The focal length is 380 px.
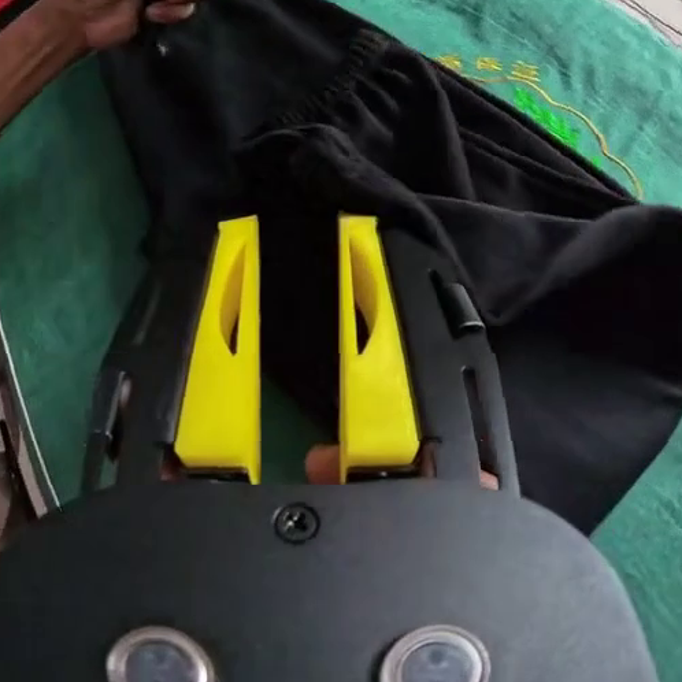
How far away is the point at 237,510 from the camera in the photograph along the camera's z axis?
0.054m

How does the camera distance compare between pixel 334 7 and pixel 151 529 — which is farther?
pixel 334 7

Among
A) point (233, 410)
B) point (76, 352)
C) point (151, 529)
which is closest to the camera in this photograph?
point (151, 529)

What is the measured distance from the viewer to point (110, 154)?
0.286 m

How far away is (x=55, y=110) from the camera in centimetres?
31.1

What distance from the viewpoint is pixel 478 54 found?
29.2 cm

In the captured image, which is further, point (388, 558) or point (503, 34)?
point (503, 34)

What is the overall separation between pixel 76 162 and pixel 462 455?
15.68 inches

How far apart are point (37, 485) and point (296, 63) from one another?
408 millimetres

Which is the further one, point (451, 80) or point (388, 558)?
point (451, 80)

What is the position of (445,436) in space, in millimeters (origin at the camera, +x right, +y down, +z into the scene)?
(19, 18, 71)

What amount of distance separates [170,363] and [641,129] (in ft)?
1.326

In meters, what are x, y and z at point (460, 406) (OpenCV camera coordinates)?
(0.023, 0.013, 0.075)

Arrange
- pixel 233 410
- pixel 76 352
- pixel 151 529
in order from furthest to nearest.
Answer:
1. pixel 76 352
2. pixel 233 410
3. pixel 151 529

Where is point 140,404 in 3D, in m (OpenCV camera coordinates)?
(-0.038, 0.014, 0.070)

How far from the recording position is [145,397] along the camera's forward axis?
71 mm

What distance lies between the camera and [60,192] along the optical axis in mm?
281

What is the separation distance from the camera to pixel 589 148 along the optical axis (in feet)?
0.850

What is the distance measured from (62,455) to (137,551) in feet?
0.842

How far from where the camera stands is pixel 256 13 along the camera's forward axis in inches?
10.86

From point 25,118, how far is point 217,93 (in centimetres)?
30.4

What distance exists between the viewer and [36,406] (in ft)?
0.792
